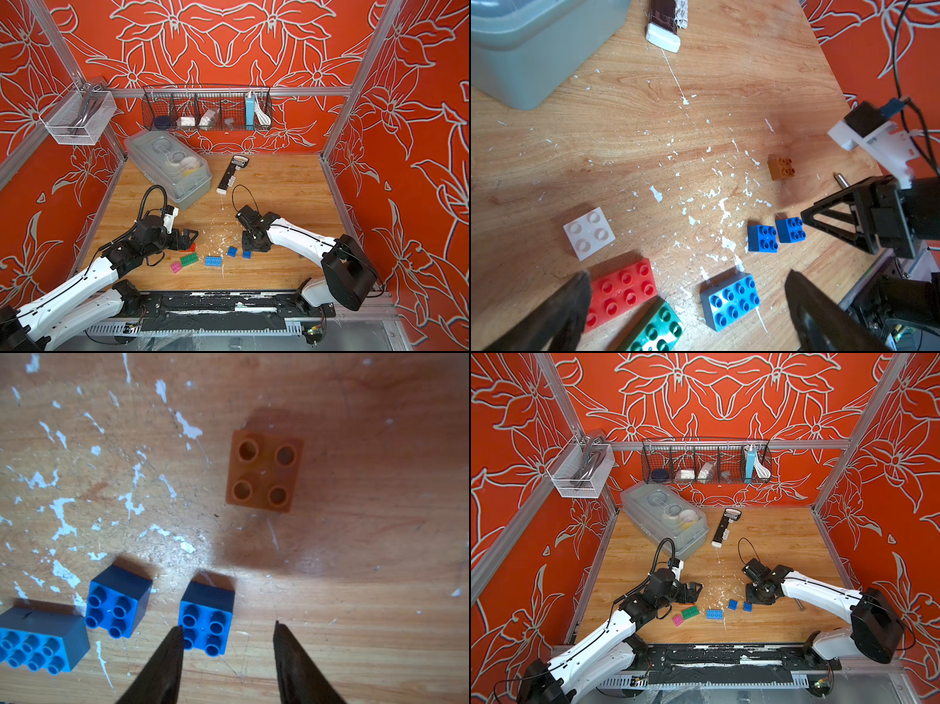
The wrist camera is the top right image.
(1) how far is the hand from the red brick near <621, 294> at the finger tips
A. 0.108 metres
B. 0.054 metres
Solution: A.
